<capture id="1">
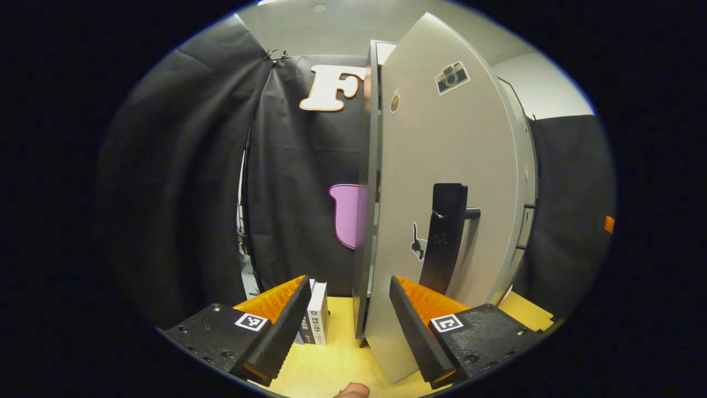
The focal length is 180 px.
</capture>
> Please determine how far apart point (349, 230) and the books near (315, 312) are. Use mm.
Straight-line distance, point (349, 230) to the books near (315, 312): 387 millimeters.
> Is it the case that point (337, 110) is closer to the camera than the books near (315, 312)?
No.
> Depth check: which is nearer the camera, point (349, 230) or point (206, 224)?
In this photo, of point (349, 230) and point (206, 224), the one closer to the camera is point (206, 224).
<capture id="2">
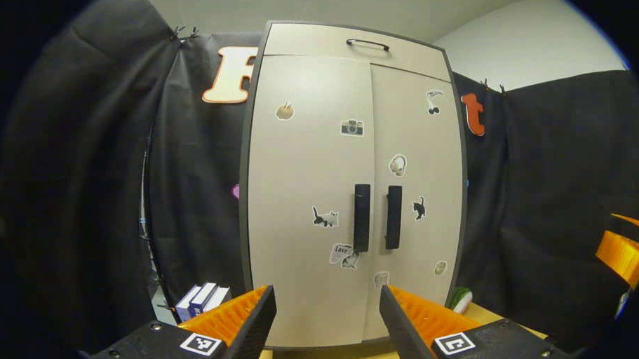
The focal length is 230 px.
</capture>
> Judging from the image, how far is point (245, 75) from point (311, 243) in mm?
As the crow flies, point (245, 75) to point (311, 243) is 727 millimeters.
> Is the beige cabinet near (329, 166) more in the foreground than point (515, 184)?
Yes.
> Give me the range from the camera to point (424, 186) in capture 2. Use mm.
The distance between the lens and point (424, 186) in capture 2 is 444 millimeters.
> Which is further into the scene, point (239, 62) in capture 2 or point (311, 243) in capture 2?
Of point (239, 62) in capture 2 and point (311, 243) in capture 2, the camera is farther from point (239, 62) in capture 2.
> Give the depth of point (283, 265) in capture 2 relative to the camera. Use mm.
The distance between the lens and point (283, 265) in capture 2 is 397 millimeters.
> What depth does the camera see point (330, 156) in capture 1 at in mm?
Point (330, 156) in capture 1 appears at a camera distance of 648 millimeters.
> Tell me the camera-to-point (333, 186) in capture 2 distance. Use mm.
The distance between the lens and point (333, 186) in capture 2 is 414 millimeters.
